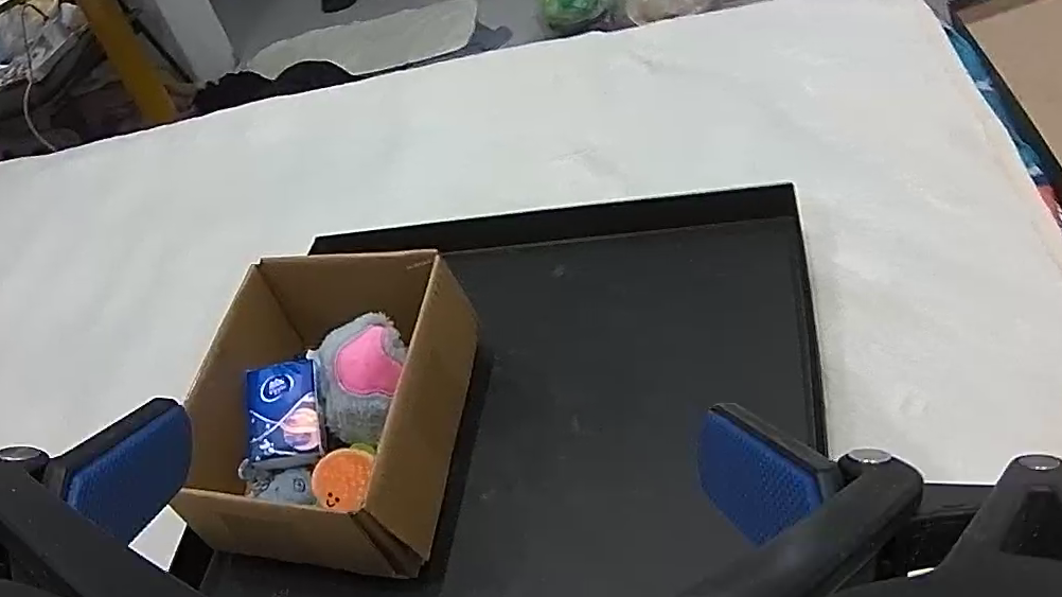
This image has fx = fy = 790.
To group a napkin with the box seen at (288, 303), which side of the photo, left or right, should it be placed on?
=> left
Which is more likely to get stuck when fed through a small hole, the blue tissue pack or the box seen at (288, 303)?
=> the box
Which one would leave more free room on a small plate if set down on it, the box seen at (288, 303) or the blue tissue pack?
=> the blue tissue pack
